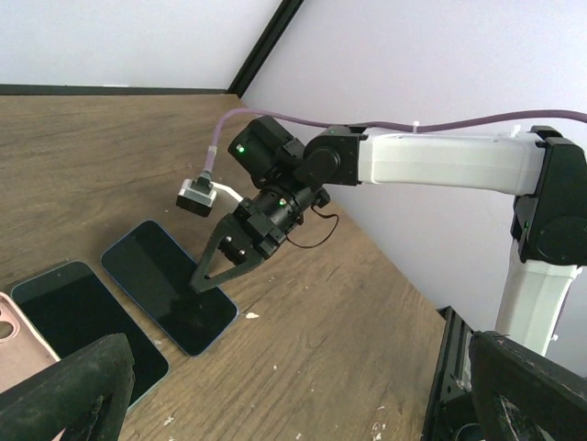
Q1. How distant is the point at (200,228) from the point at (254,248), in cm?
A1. That's roughly 14.0cm.

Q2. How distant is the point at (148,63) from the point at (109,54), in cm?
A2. That's roughly 8.1cm.

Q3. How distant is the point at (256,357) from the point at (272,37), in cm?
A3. That's roughly 70.0cm.

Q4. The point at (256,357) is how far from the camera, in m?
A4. The depth is 0.427m.

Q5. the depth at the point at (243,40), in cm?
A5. Somewhere near 78.5cm.

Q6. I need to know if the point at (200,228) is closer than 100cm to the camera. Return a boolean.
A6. true

